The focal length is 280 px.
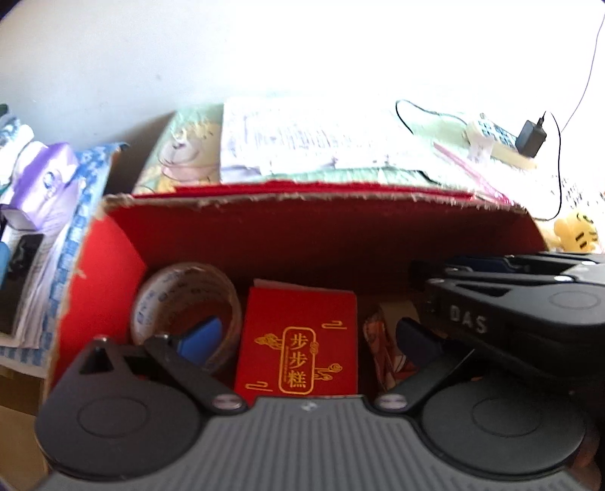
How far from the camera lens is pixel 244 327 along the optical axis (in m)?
0.187

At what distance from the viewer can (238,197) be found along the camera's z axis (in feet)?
0.476

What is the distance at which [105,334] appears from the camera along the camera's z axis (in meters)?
0.131

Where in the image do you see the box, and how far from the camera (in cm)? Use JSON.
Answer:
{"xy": [302, 234], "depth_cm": 17.4}

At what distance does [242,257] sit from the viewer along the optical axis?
190 millimetres

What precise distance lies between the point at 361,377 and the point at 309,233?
0.111 metres

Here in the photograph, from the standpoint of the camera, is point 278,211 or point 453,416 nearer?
point 453,416

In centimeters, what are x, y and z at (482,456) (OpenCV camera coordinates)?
(3.4, 4.1, 3.7)

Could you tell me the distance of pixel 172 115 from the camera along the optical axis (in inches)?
18.17

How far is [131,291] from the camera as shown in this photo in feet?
0.563

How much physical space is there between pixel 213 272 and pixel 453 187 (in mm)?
341

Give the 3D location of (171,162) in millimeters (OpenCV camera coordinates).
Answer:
(-202, -129, 355)

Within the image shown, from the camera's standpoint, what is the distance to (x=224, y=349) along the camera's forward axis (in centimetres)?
16.6

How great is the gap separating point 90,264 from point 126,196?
0.045 m

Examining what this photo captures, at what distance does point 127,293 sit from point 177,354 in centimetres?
12.1

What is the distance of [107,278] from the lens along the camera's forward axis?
0.458ft

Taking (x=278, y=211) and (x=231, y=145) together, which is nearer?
(x=278, y=211)

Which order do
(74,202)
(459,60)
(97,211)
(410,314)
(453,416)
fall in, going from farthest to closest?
(459,60) > (74,202) > (410,314) > (97,211) > (453,416)
